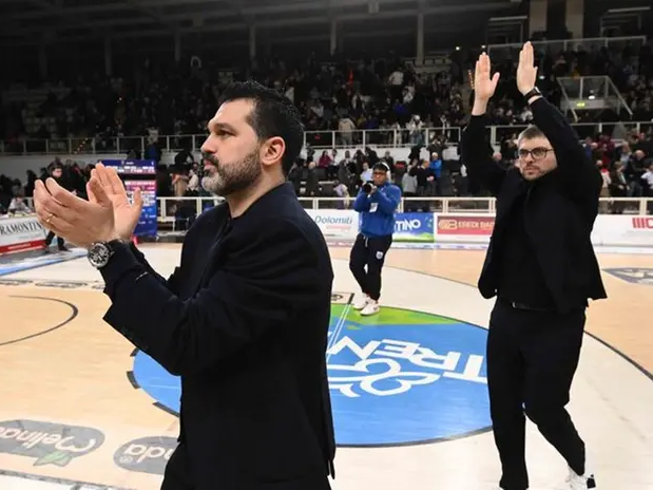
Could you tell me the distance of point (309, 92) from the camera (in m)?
24.7

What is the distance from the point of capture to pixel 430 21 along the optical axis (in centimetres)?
3055

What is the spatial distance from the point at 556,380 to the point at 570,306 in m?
0.35

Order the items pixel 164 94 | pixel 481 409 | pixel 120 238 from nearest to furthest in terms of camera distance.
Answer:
pixel 120 238 → pixel 481 409 → pixel 164 94

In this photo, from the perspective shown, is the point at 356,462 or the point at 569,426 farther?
the point at 356,462

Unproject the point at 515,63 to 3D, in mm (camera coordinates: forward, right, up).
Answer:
(23620, 7297, 7020)

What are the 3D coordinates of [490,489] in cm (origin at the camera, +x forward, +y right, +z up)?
(328, 88, -132)

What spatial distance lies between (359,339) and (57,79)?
30206 millimetres

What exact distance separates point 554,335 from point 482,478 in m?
1.04

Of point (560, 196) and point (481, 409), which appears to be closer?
point (560, 196)

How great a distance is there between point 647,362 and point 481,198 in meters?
10.7

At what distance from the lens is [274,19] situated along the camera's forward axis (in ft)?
95.5

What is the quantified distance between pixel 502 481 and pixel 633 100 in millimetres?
20688

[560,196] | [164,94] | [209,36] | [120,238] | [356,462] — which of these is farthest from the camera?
[209,36]

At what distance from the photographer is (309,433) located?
1541 mm

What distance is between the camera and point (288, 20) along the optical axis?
2849 cm

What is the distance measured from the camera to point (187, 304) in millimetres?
1377

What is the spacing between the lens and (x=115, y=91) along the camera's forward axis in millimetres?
26800

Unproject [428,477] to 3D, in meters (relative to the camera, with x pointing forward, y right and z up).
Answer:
(3.35, 0.57, -1.29)

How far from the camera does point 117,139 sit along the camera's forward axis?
76.0 feet

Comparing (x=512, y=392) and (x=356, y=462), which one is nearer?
(x=512, y=392)

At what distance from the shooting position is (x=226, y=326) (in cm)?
135

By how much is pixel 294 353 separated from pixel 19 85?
33.1 metres
